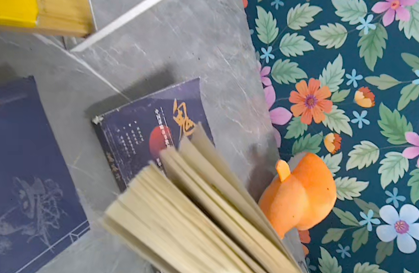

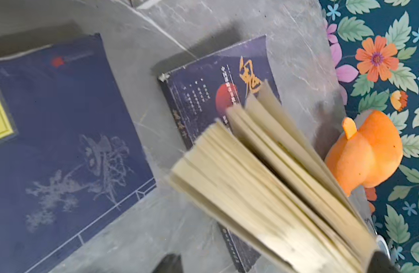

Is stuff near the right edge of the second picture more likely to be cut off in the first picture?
No
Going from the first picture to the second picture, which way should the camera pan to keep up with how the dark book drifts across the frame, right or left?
Right
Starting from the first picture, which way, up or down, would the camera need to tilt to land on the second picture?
Down
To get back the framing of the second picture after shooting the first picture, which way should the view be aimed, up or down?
Down
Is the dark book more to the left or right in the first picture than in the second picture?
Left
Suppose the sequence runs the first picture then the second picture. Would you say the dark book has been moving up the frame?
Yes
